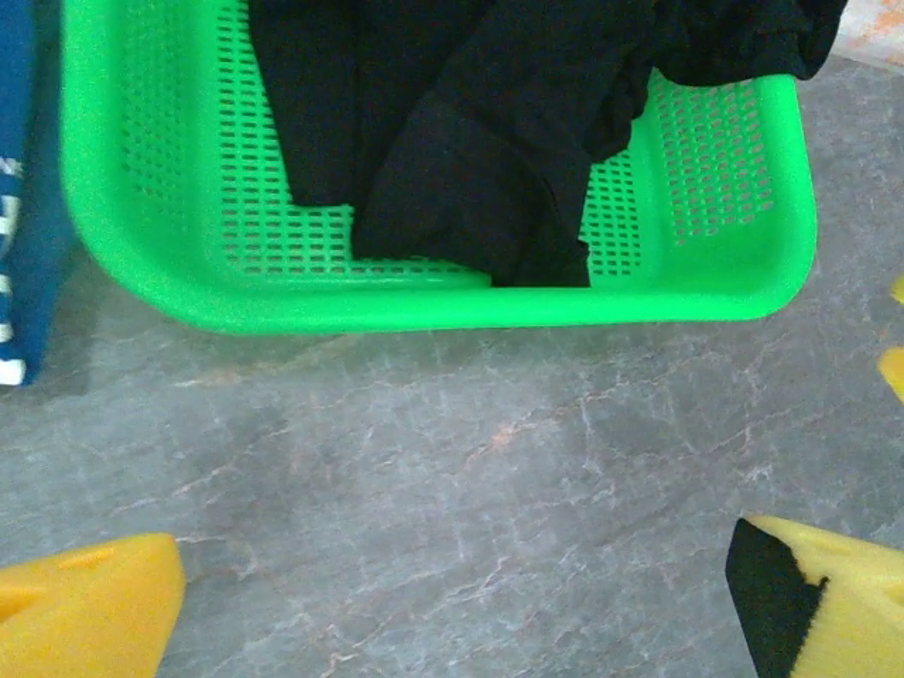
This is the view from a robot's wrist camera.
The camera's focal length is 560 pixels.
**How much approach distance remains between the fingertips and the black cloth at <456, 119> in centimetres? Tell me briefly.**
Approx. 27.9 cm.

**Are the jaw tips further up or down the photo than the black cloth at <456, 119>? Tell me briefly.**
In the photo, the jaw tips appear further down.

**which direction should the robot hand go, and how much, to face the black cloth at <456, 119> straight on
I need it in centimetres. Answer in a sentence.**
Translate 0.1 cm to the right and 4.7 cm up.

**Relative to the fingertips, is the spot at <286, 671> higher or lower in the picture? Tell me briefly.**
In the picture, the spot at <286, 671> appears lower than the fingertips.

